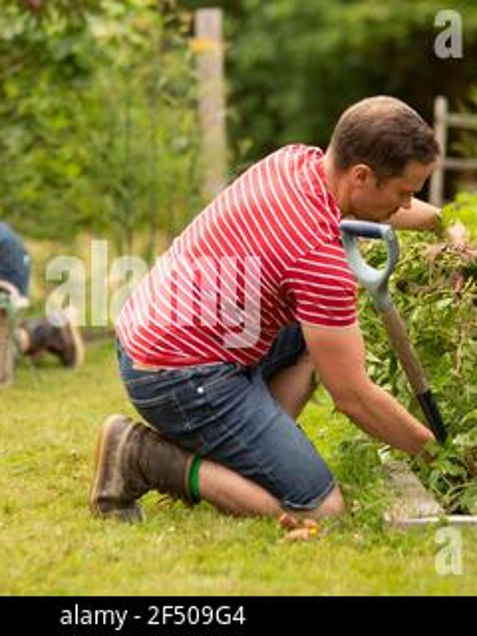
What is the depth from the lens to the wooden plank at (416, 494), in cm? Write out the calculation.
Opposite edges: (402, 460), (402, 521)
Actual span across the view ≈ 16.0 cm
Apparent span = 521 - 460 = 61 px
Focal length ≈ 2720 px
Distance = focal length × actual span / apparent span = 2720 × 16.0 / 61 = 713.4 cm
